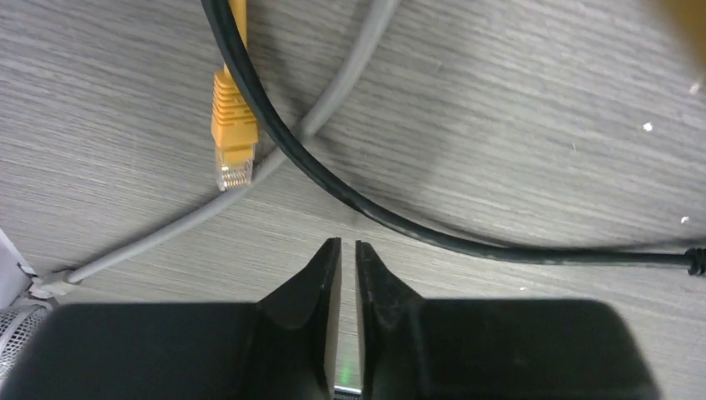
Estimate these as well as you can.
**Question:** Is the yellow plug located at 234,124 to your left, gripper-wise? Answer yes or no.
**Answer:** Yes.

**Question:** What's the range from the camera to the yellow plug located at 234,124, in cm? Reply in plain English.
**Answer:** In this image, the depth of the yellow plug located at 234,124 is roughly 11.0 centimetres.

